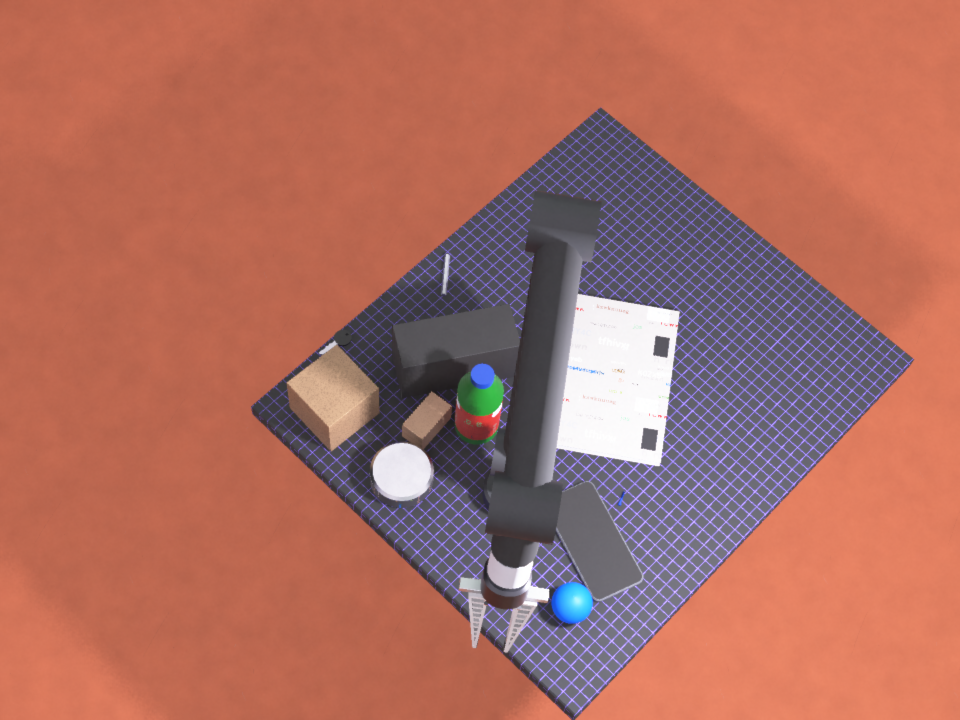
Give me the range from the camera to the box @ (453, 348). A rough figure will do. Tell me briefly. Close to 2.1 metres.
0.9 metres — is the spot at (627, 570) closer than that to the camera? No
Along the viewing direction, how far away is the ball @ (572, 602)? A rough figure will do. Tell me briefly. About 2.0 metres from the camera.
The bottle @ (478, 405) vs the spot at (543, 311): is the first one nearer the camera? No
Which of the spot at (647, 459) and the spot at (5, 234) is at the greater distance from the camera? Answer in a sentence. The spot at (5, 234) is the more distant one.
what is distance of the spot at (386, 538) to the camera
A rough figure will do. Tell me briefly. Somewhere near 2.1 metres.
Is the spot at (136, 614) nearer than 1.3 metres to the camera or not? No
